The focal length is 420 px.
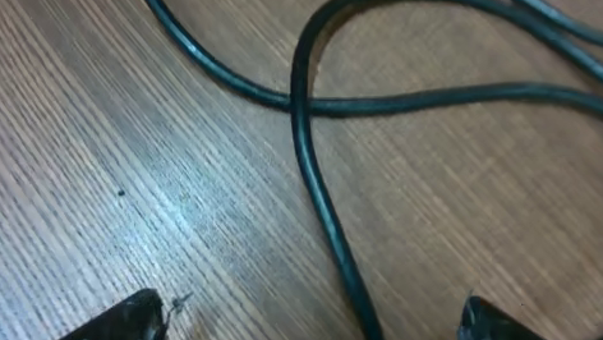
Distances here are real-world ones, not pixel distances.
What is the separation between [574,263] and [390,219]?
0.073m

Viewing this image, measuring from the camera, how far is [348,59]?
0.167 meters

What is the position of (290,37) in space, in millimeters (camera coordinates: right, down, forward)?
(-4, -53, 167)

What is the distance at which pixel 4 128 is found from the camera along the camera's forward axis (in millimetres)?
145

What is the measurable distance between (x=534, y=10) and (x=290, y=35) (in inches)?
4.38

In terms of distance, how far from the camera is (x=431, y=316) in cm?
14.1

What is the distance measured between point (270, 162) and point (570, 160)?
0.400 ft

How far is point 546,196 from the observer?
158 millimetres

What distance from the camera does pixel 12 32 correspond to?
6.11 inches

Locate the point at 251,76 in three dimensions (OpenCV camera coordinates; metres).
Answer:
(-0.019, -0.036, 0.160)

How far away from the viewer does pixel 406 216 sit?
150mm

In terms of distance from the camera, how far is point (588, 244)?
154 millimetres

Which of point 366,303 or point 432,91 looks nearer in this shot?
point 366,303

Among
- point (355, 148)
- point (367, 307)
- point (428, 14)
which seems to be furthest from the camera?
point (428, 14)

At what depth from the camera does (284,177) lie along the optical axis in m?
0.150

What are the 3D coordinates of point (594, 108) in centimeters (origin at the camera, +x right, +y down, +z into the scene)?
(12.3, -2.6, 16.8)

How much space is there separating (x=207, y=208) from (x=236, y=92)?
4.6 cm

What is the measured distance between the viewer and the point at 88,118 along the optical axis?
0.149m

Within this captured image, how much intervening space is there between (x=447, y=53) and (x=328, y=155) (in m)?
0.071

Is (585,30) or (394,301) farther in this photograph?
(585,30)

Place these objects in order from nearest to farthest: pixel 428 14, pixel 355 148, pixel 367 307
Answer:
1. pixel 367 307
2. pixel 355 148
3. pixel 428 14

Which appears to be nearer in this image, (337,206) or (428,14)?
(337,206)

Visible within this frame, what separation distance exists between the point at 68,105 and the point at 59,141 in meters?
0.014
